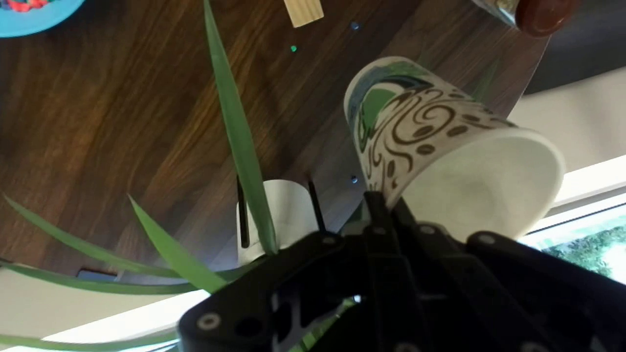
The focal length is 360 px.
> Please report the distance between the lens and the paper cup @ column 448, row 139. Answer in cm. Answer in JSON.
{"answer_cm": 14.4}
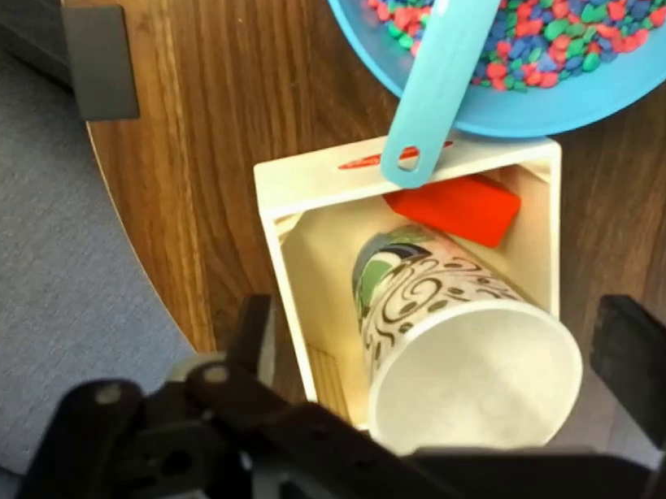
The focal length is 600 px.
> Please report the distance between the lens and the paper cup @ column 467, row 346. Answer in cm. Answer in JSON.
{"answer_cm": 23.8}
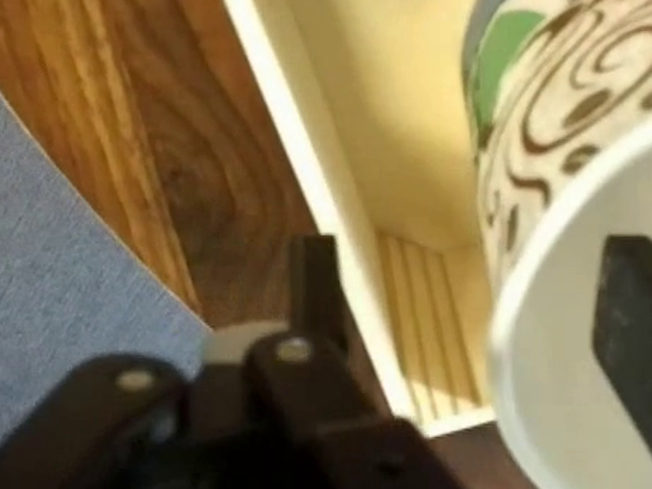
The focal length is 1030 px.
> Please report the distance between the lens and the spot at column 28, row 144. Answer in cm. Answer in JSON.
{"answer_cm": 97.1}
